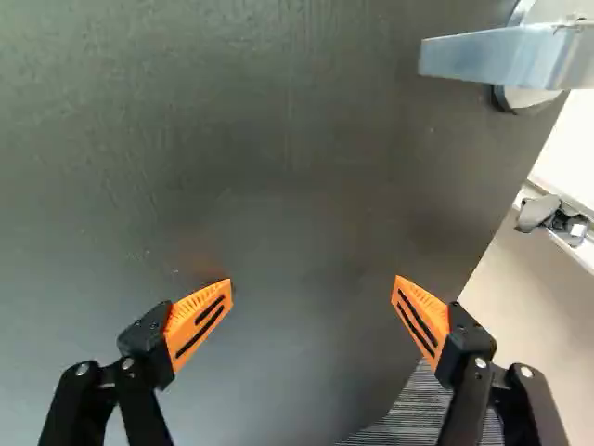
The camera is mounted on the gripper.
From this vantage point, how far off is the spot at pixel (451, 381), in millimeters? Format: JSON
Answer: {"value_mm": 111}
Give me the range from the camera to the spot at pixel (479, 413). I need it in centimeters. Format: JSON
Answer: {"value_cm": 8.2}
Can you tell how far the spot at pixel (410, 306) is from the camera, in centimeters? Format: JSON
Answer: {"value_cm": 15.2}
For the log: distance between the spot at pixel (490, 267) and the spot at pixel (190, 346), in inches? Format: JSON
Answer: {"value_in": 44.8}
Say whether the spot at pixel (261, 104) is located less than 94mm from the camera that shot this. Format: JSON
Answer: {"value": false}
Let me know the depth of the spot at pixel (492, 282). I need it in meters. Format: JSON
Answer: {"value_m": 0.891}
